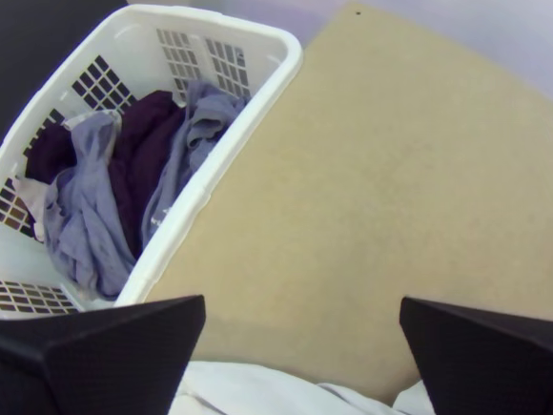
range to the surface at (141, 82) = 23.2 in
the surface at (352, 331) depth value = 10.4 in
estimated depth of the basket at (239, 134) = 13.1 in
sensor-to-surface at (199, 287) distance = 11.6 in
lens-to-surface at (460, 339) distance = 2.6 in
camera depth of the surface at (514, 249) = 10.6 in
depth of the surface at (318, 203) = 12.2 in
